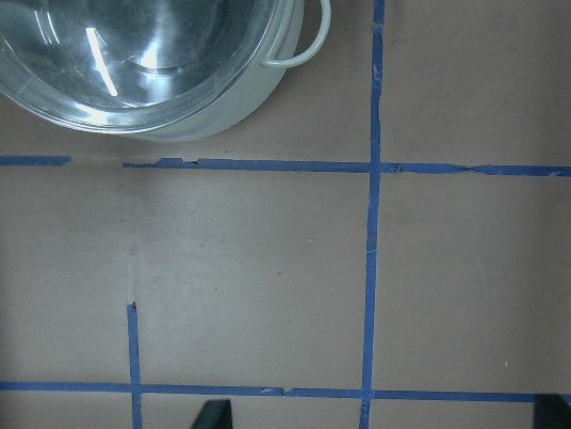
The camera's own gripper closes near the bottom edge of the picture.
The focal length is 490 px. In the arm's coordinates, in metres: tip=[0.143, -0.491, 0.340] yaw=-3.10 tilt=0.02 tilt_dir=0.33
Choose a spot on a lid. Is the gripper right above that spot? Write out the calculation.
Lid: pixel (108, 51)
Where the gripper would land: (361, 253)
Error right in the image ≈ -0.210 m
Error up in the image ≈ 0.184 m
Image right, in the arm's axes = (cos(yaw), sin(yaw)) = (cos(-3.10), sin(-3.10)) = (-0.999, -0.042)
Image up, in the arm's axes = (-sin(yaw), cos(yaw)) = (0.042, -0.999)
Move = error right × image right + error up × image up = -0.210 × (-0.999, -0.042) + 0.184 × (0.042, -0.999) = (0.218, -0.175) m
New position = tip + move = (0.143, -0.491) + (0.218, -0.175) = (0.361, -0.666) m
Length of the move = √(0.218² + (-0.175)²) = 0.280 m
Lined up (within 0.02 m)? 0.280 ≥ 0.02, so no
